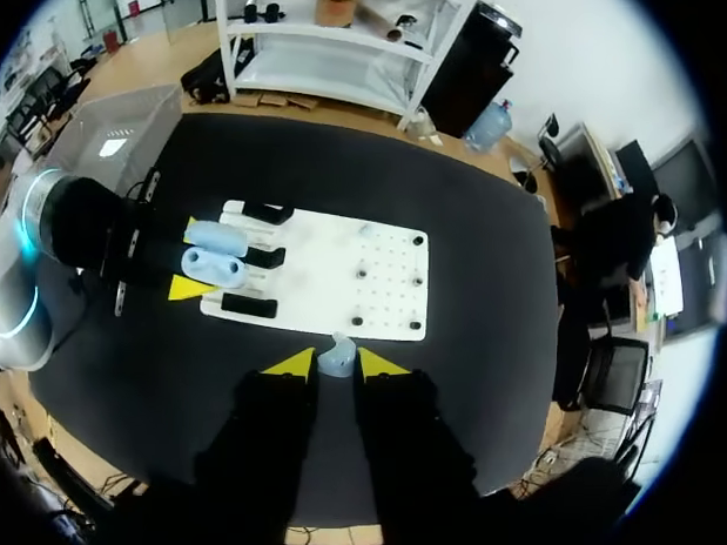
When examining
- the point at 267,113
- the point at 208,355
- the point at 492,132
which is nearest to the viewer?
the point at 208,355

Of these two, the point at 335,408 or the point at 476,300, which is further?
the point at 476,300

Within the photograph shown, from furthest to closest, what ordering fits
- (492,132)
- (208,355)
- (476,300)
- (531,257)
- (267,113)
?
(492,132) > (267,113) > (531,257) > (476,300) > (208,355)

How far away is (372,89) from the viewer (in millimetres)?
1249

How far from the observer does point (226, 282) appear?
152mm

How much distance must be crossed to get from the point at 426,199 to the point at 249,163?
0.288 meters

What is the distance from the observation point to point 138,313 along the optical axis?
0.751 feet

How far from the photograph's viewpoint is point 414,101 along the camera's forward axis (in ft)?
3.903

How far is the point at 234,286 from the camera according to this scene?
155 mm

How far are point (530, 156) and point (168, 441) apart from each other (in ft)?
9.169

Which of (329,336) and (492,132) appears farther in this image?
(492,132)

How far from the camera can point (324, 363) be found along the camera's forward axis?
102mm

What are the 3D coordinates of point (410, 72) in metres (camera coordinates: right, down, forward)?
(0.367, -1.401, 1.309)

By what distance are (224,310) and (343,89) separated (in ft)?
4.855

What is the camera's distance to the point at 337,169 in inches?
14.06

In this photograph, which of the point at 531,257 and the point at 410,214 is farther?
the point at 531,257

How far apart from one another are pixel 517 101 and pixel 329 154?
1970 mm

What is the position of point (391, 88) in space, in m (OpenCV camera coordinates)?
(0.211, -1.198, 1.297)

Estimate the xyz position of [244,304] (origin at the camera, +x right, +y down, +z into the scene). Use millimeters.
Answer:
(-133, 38, 256)

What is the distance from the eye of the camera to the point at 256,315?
26.4 cm

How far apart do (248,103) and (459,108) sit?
134.3 cm

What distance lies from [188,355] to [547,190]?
2588 millimetres

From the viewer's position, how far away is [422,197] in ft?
1.268
